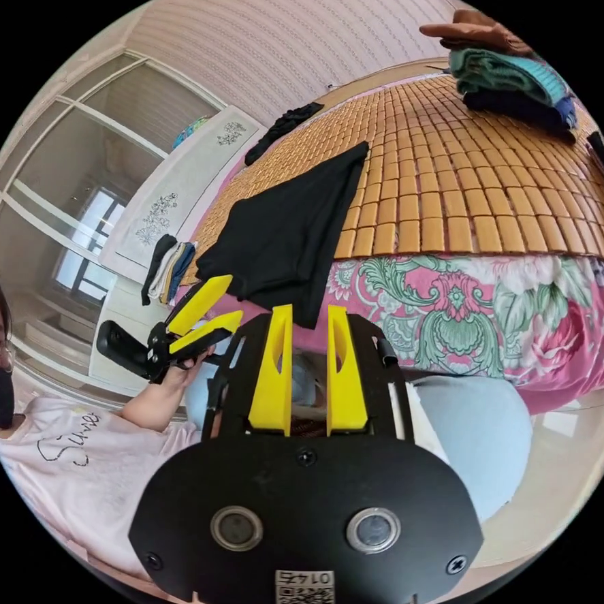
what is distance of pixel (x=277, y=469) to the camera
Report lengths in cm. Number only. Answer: 4.0
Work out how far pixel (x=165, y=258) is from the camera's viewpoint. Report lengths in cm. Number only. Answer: 82.9
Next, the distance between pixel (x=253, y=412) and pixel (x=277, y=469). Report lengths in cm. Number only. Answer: 2.4
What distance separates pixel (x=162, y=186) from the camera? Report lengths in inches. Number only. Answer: 44.6
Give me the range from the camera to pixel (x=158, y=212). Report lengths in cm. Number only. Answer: 113.9
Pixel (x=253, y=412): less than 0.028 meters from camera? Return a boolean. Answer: false
